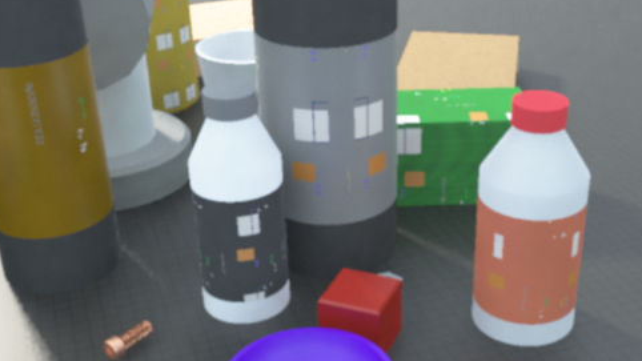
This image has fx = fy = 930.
[request] Please compute the straight-line distance between the surface at (81, 205) and the cube at (364, 307). (in m) Return JSON.
[reply] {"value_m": 0.195}
[request] How much distance separates the camera from the cube at (364, 307) in m? Return JSON.
[reply] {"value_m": 0.508}
[request] What's the camera's distance to the surface at (207, 175) in m? Return JSON.
[reply] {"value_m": 0.522}
[request] Compared to the surface at (81, 205), how much farther from the lens is the surface at (159, 145) in m? Return JSON.
[reply] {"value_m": 0.128}
